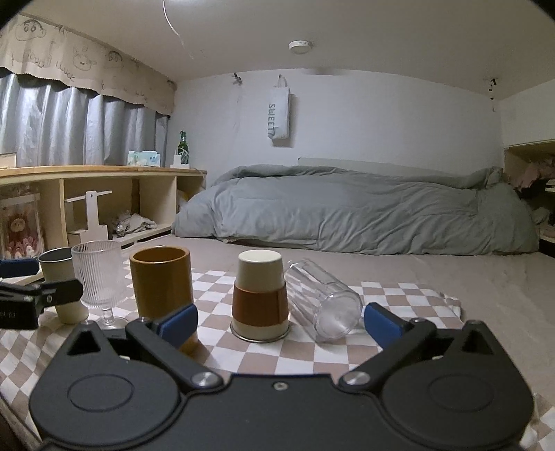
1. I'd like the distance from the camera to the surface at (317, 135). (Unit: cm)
137.2
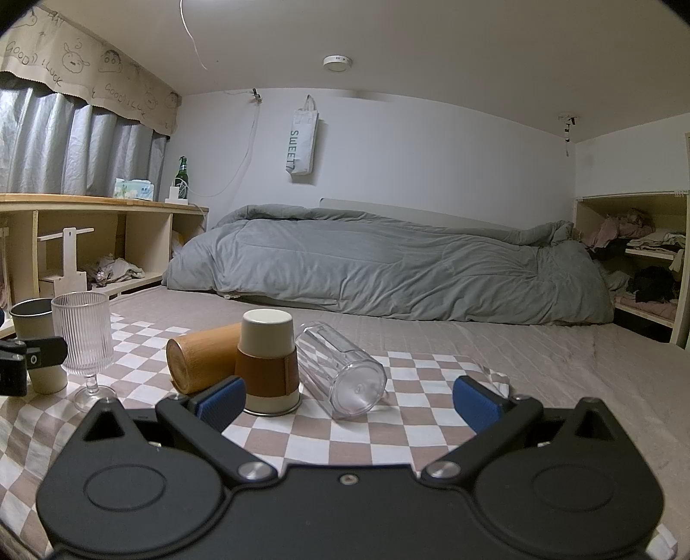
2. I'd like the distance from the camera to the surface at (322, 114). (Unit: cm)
134.9
